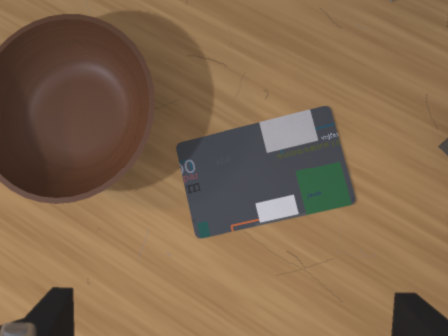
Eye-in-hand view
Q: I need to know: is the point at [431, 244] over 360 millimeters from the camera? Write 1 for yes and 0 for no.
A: 0
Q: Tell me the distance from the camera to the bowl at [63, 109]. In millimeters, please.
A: 295 millimeters
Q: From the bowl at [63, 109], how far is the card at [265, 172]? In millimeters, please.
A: 120 millimeters
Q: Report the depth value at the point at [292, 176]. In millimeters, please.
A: 280 millimeters
